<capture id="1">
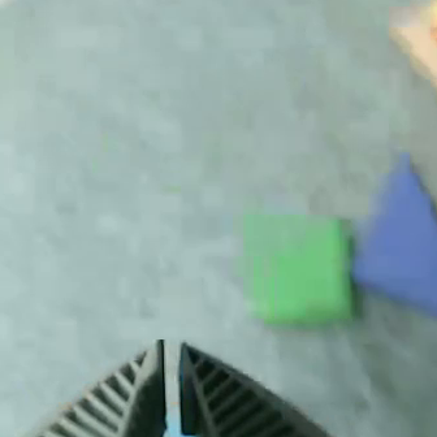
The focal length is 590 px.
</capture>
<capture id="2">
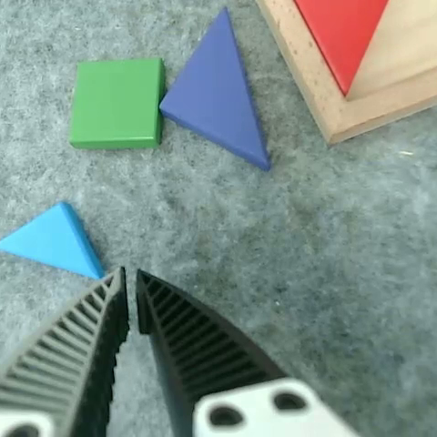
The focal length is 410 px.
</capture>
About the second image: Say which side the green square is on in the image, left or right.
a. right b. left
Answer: b. left
